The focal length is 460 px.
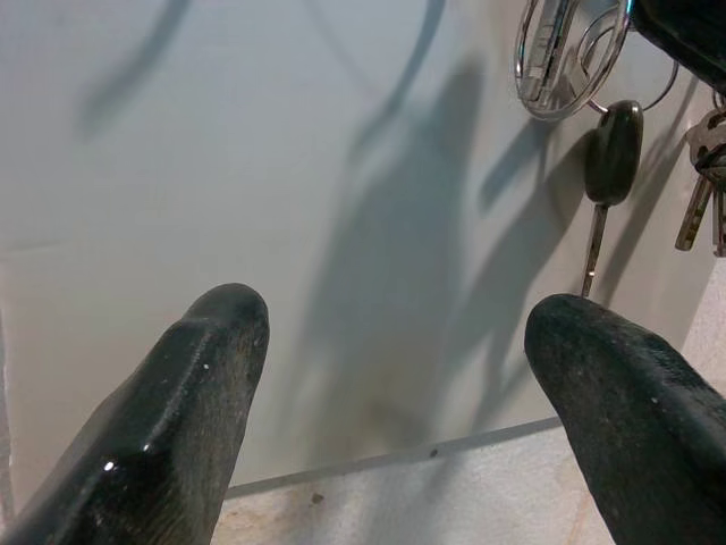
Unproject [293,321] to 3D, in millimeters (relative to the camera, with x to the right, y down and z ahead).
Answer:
(-22, 15, 136)

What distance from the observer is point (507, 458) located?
0.695 ft

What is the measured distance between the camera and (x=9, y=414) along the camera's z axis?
0.113 m

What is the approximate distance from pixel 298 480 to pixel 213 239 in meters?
0.094

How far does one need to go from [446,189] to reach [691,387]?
9.1 cm

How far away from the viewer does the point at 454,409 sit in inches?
7.17

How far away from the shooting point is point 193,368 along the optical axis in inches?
2.59

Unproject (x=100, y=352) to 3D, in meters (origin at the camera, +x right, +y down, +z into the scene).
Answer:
(-0.068, 0.021, 0.116)

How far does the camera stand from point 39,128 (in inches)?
3.77

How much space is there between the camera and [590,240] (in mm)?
178

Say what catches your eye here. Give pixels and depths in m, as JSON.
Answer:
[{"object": "black-headed key", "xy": [611, 159], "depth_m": 0.151}]

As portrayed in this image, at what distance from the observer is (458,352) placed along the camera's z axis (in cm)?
17.1

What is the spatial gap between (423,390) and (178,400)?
0.399ft

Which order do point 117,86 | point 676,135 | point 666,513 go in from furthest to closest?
1. point 676,135
2. point 117,86
3. point 666,513

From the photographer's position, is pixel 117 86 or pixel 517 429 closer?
pixel 117 86

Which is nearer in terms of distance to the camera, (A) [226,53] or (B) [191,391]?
(B) [191,391]

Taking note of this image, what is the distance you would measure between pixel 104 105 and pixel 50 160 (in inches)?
0.66

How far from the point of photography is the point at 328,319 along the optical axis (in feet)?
0.464
